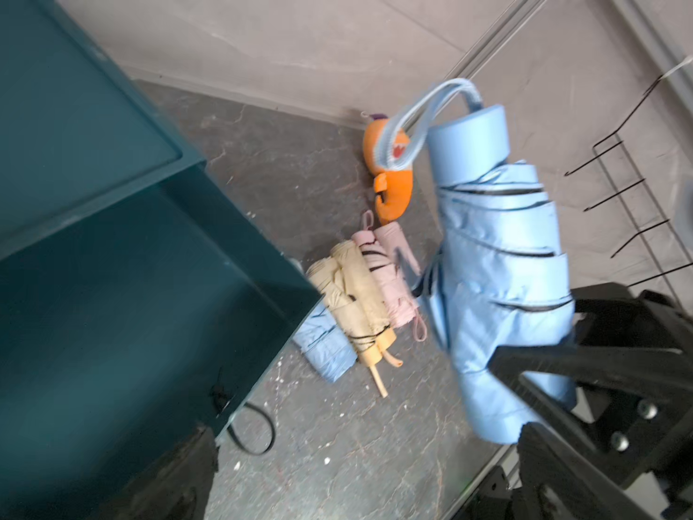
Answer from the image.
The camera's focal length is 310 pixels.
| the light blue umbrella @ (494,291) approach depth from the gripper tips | 58 millimetres. |
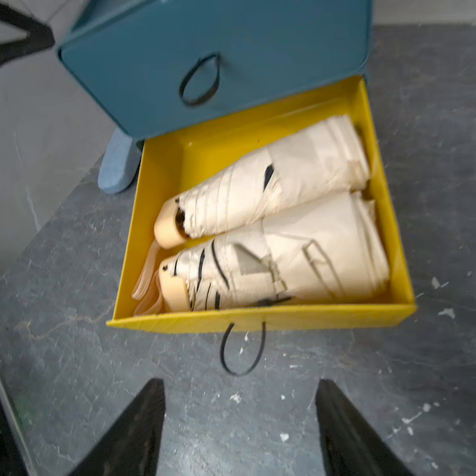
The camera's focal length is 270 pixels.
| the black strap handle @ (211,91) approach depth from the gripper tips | 125 millimetres. |
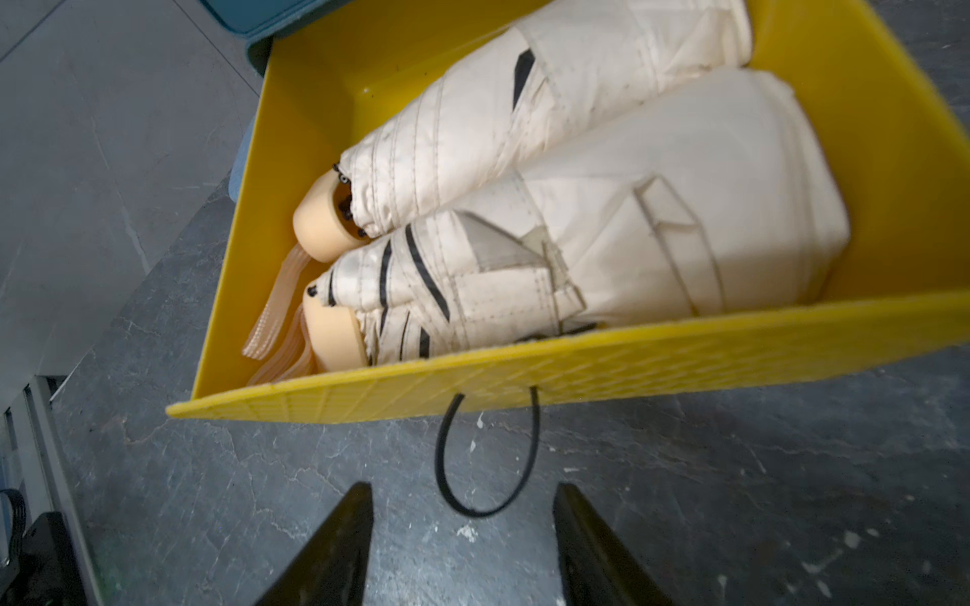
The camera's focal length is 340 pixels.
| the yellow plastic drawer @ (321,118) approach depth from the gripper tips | 141 millimetres. |
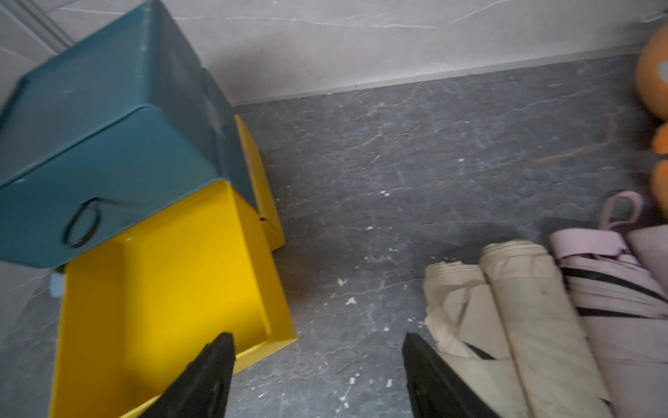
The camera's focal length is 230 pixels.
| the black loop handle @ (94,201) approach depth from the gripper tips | 103 millimetres. |
